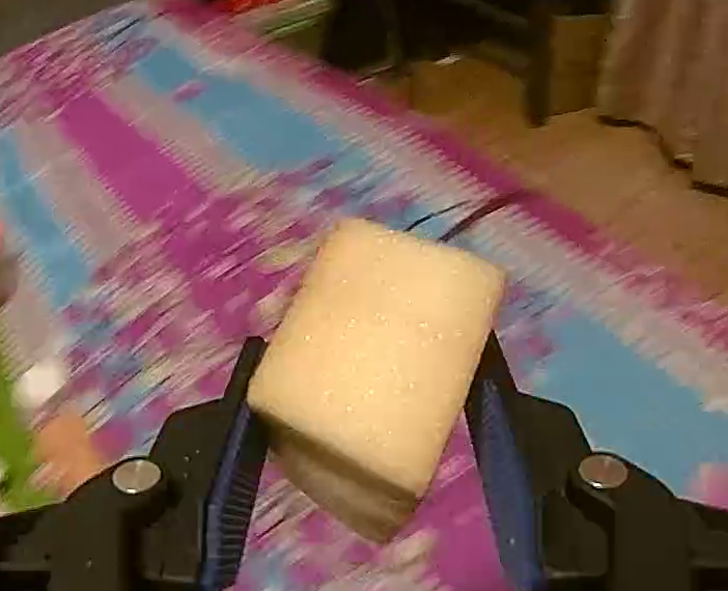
What distance separates the spot at x=355, y=120 from the floral bedspread at x=201, y=181? Roughly is fine.
roughly 15 centimeters
Which object, the spot at x=570, y=216 or the spot at x=355, y=120, has more distance to the camera?
the spot at x=355, y=120
How far does the camera sit from the floral bedspread at x=201, y=181? Roughly is fine.
roughly 54 centimeters
Along the optical axis, what's the offset from the spot at x=320, y=441 to the spot at x=690, y=32? Roughly is fine.
roughly 110 centimeters
Is the spot at x=24, y=478 set back farther from the camera than the spot at x=329, y=460?
yes
How far does the spot at x=645, y=238 lie from the point of view of this shot? Roughly is fine.
roughly 123 centimeters
Please give distance of the spot at x=690, y=32 from the spot at x=645, y=238. Roughly is fine.
roughly 48 centimeters
